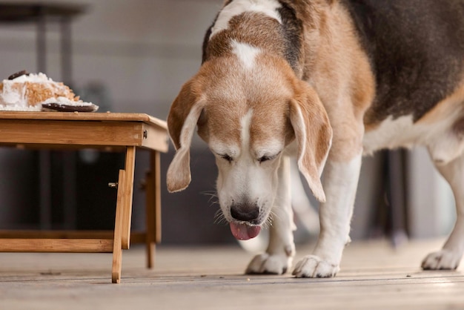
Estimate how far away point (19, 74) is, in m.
4.82
